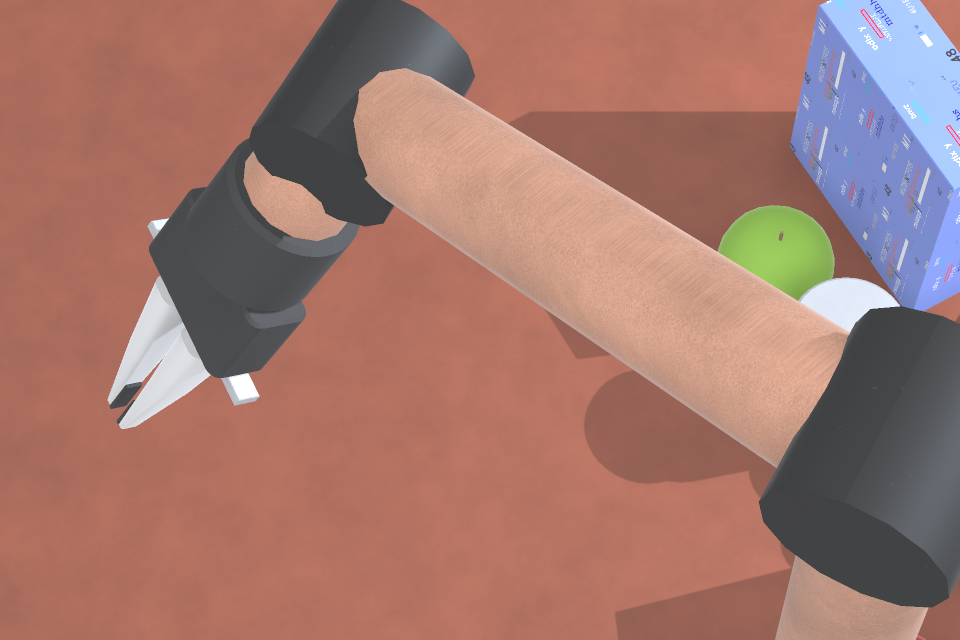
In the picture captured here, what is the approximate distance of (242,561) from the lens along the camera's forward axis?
69.17 inches

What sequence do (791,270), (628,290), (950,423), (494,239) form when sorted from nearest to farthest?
(950,423) → (628,290) → (494,239) → (791,270)

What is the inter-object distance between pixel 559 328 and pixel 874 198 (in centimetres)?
24.1

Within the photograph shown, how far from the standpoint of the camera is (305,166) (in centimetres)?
118.9

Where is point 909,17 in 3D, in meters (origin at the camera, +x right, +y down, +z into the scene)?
(0.287, -0.202, 1.708)

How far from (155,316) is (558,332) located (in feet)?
1.771

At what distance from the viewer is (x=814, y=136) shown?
1.834 m

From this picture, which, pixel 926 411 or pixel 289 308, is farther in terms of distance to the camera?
pixel 289 308

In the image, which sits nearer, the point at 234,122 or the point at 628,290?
the point at 628,290

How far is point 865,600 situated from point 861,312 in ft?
2.389

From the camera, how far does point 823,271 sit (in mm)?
1780

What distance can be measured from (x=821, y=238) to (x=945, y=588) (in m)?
0.889

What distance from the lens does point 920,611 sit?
1.034 meters

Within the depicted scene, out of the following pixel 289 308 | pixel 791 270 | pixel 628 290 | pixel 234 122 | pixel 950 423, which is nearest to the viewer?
pixel 950 423

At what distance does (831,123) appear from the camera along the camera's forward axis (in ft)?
5.879

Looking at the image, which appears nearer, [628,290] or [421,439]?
[628,290]

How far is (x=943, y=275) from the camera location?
70.37 inches

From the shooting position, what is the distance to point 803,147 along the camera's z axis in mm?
1864

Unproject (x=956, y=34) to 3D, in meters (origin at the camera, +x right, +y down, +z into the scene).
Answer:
(0.360, -0.216, 1.930)

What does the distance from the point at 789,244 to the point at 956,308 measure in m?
0.148

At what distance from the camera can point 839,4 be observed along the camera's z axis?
1.713 m

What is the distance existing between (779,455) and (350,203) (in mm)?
316

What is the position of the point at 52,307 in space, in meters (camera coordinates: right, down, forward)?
(-0.308, -0.009, 1.841)
